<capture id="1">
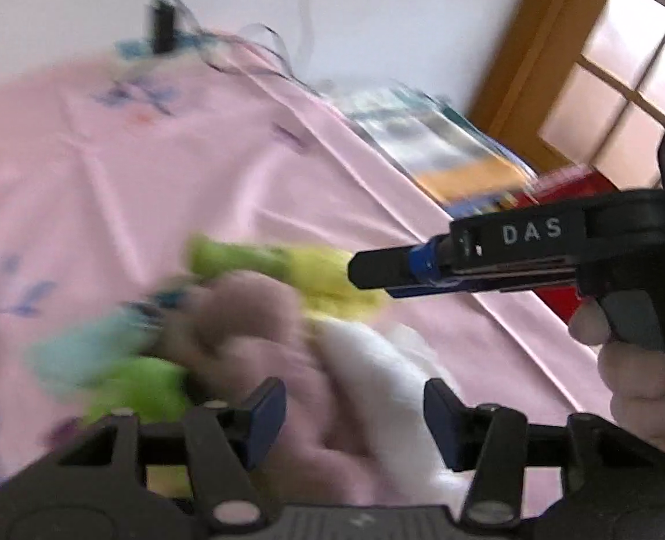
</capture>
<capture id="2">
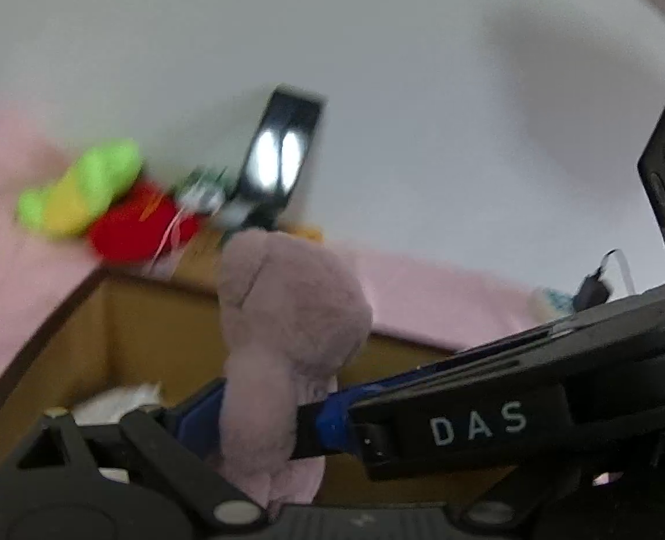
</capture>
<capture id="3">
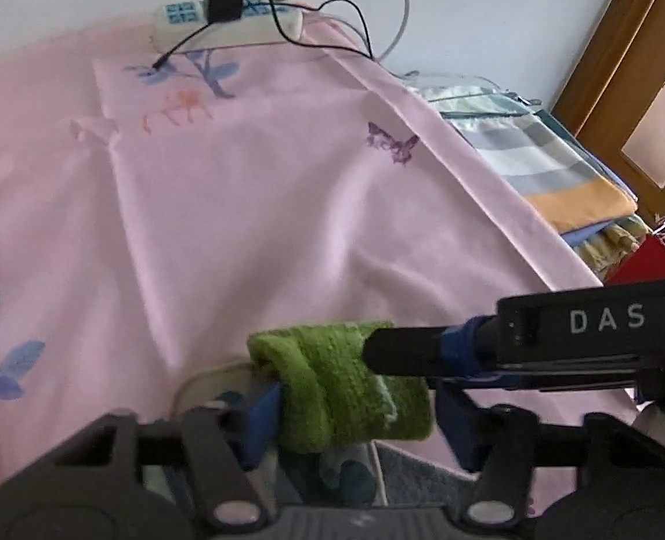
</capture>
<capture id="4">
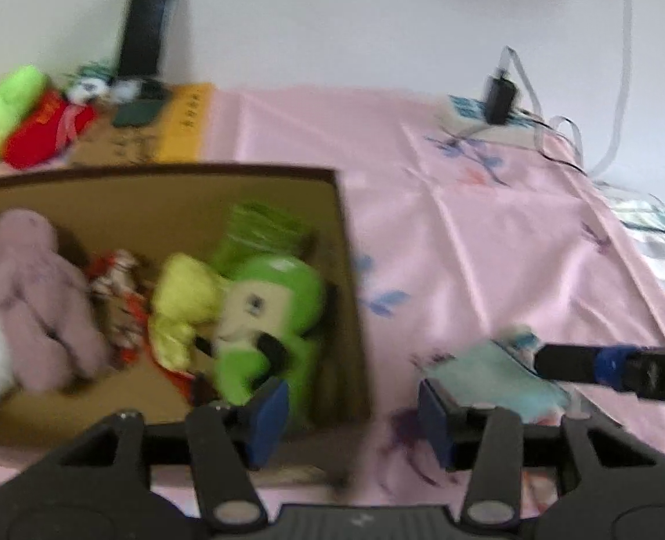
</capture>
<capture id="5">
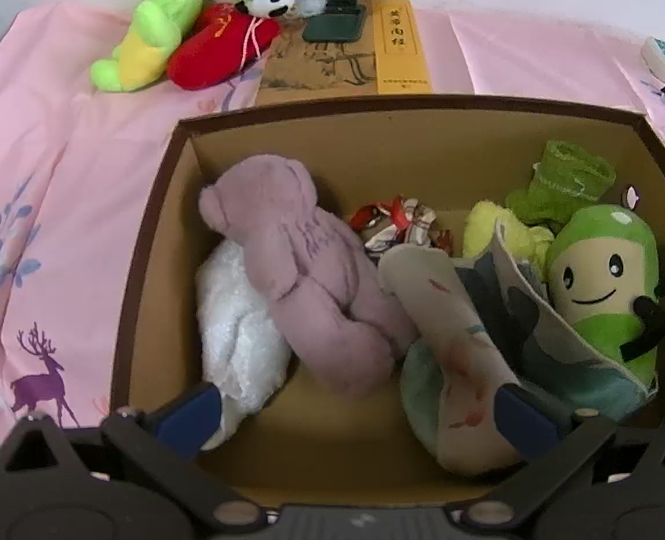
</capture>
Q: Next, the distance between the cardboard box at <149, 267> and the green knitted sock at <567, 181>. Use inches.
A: Approximately 10.5 inches
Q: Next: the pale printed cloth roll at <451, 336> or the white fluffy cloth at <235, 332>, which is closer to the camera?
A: The pale printed cloth roll
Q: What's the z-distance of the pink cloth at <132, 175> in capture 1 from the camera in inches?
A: Approximately 15.1 inches
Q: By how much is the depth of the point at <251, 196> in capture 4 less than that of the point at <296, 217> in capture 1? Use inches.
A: 2.0 inches
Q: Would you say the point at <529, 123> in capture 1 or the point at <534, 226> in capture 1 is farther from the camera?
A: The point at <529, 123> in capture 1
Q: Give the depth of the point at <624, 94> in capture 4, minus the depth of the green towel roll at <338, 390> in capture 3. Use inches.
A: 21.7 inches
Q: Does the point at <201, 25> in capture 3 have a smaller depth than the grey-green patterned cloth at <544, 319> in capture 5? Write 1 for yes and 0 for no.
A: 0
